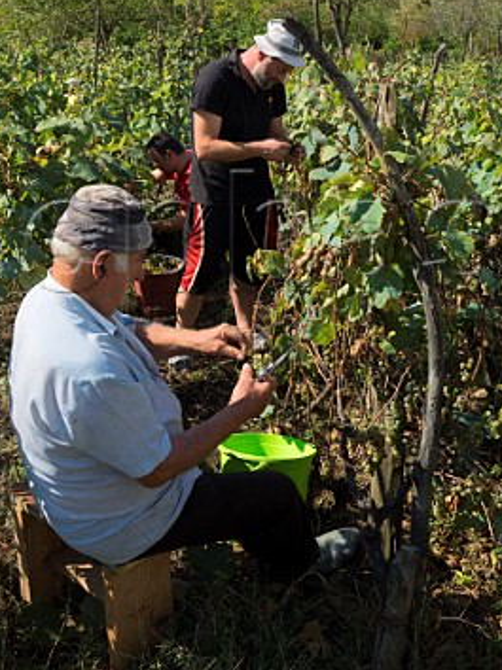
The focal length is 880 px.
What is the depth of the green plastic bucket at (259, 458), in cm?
269.3
